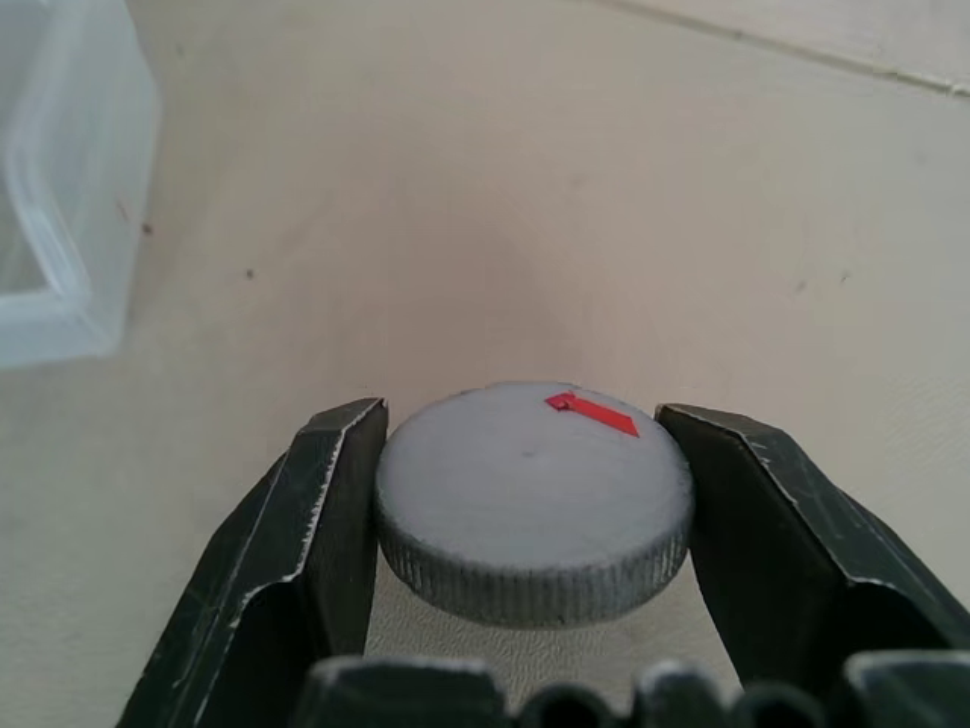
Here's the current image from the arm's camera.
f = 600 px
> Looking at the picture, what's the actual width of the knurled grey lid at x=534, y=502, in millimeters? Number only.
42
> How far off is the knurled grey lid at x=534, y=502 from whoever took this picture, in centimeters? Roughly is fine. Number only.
8
